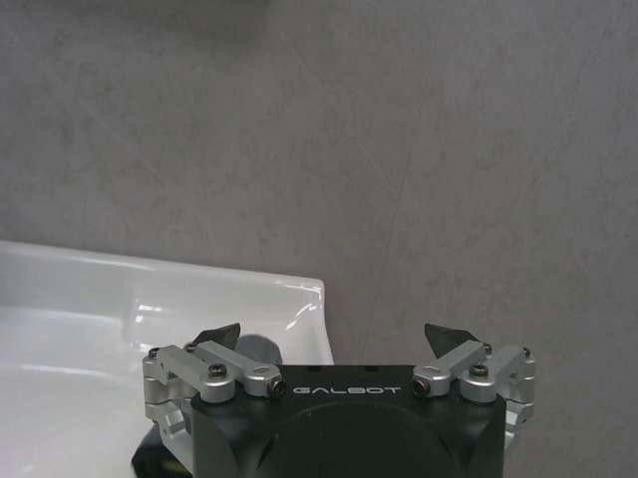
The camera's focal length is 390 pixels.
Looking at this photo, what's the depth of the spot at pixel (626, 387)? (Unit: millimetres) 624 millimetres.
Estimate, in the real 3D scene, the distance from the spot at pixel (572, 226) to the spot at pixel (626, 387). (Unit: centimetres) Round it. 31 centimetres.
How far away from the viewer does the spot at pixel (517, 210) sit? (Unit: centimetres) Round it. 51 centimetres.
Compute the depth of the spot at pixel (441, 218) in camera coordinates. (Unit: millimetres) 505 millimetres.
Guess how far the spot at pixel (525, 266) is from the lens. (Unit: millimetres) 539 millimetres.
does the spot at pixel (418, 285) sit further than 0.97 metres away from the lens No.
